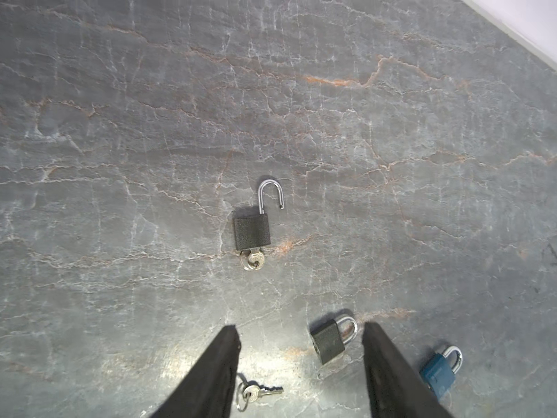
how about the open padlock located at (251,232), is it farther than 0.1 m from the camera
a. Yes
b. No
a.
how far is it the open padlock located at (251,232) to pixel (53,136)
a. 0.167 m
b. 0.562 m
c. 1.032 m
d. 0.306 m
a.
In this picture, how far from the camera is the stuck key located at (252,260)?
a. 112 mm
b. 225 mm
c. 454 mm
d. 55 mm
b.
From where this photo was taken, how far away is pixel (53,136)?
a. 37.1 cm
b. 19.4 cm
b.
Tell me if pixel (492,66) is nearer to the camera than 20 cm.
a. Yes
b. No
b.
